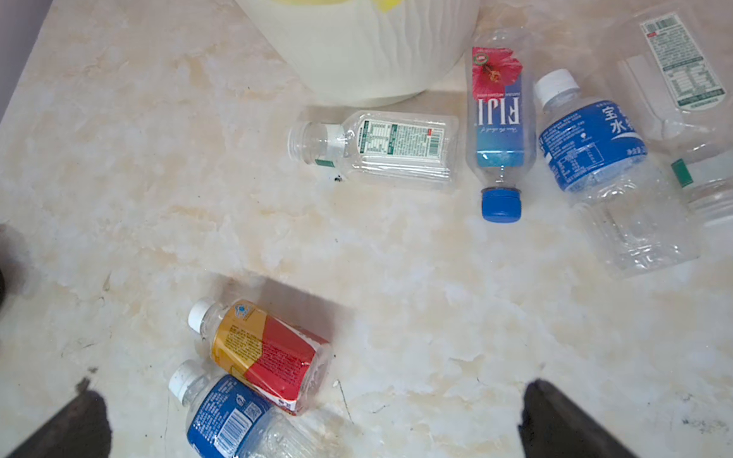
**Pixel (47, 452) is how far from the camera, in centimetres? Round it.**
7

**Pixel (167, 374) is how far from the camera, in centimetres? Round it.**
44

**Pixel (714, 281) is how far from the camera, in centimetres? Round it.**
37

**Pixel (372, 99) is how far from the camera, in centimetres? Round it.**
42

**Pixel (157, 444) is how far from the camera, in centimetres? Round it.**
43

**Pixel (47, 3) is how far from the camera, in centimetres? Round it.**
62

